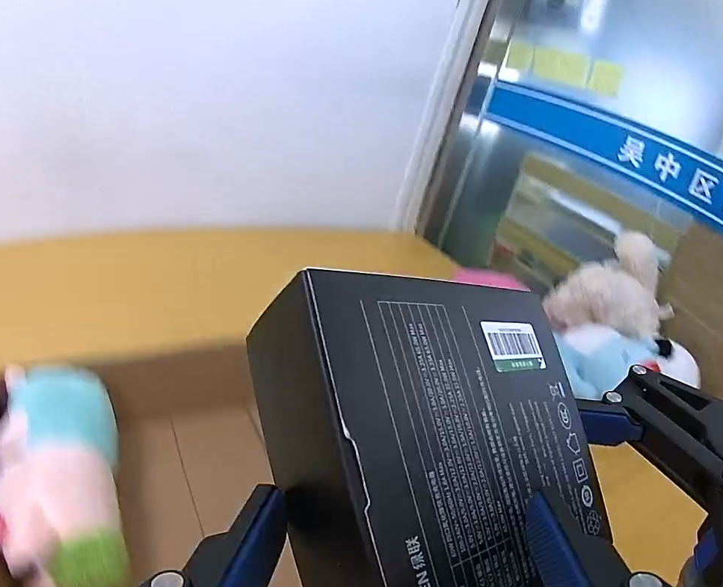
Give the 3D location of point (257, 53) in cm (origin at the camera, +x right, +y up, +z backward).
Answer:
(-20.7, 46.9, -79.3)

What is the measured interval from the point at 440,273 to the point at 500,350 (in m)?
0.861

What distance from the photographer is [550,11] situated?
859 millimetres

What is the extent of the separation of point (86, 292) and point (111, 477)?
41.9 centimetres

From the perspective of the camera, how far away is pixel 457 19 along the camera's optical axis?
92.9 centimetres

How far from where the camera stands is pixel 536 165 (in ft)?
3.088

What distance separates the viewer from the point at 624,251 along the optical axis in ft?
2.183

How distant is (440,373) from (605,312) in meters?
0.630

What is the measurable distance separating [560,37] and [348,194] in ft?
2.011

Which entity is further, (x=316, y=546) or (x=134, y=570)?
(x=134, y=570)

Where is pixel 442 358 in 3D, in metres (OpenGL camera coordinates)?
(0.021, -0.017, -0.116)

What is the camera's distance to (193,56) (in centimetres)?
73.7

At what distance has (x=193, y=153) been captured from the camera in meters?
0.838

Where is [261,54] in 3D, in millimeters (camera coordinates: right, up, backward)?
(-200, 469, -797)

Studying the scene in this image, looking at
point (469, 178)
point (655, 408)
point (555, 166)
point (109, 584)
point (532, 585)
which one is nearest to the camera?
point (532, 585)

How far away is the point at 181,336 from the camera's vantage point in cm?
57.2

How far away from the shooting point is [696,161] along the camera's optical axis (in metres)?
0.626

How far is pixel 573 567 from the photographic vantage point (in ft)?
0.234

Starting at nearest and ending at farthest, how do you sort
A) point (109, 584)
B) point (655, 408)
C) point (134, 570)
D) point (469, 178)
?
point (655, 408)
point (109, 584)
point (134, 570)
point (469, 178)

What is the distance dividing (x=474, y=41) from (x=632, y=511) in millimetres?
1028

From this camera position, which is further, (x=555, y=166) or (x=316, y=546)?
(x=555, y=166)

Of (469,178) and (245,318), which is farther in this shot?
(469,178)

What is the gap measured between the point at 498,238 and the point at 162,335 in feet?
2.581
